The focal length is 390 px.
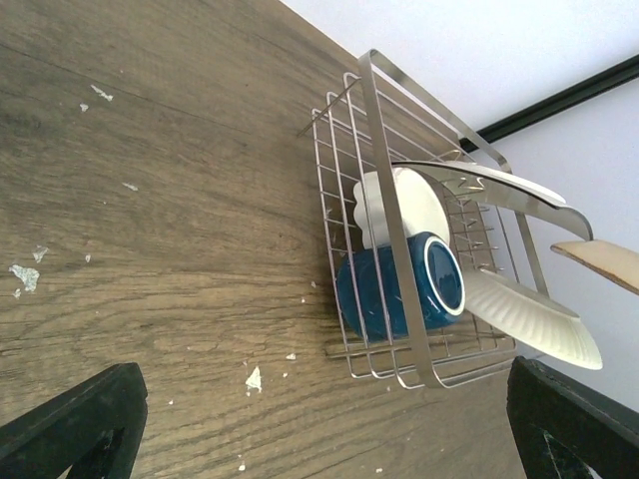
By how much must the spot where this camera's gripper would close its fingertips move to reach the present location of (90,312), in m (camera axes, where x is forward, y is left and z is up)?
(0.133, 0.138, -0.007)

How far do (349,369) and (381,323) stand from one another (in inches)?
2.07

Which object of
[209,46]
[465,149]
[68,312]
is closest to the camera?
[68,312]

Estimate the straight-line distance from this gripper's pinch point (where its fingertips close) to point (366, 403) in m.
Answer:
0.318

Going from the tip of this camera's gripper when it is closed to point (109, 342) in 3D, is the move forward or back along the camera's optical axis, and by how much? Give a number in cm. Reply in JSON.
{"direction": "forward", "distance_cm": 13.6}

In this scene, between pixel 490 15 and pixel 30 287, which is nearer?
pixel 30 287

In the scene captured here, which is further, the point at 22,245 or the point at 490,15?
the point at 490,15

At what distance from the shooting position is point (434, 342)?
51.8cm

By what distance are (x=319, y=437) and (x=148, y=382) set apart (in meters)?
0.157

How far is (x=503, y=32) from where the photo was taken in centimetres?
59.6

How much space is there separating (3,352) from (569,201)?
34.18 inches

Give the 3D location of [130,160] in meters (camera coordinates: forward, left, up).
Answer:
(0.276, 0.137, 0.059)

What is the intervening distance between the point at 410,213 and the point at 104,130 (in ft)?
0.946

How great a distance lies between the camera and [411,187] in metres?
0.437

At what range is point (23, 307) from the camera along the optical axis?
0.673 ft

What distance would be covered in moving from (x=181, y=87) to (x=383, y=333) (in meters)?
0.272

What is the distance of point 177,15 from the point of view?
352mm

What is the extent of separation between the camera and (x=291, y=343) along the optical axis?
0.336 meters

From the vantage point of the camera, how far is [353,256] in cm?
36.6

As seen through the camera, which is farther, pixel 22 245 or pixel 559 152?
pixel 559 152

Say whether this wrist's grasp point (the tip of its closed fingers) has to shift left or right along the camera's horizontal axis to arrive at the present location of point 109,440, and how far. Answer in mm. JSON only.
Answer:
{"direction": "left", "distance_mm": 46}

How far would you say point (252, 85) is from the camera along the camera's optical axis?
40.0 centimetres

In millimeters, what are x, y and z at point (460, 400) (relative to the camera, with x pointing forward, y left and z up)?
(525, -185, -213)

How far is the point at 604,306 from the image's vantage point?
0.700 meters

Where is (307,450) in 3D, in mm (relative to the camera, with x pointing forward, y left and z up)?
(314, 13, -168)

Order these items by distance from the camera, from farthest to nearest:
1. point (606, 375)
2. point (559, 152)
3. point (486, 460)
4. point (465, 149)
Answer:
point (465, 149)
point (559, 152)
point (606, 375)
point (486, 460)

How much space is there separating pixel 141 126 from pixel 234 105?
10.6cm
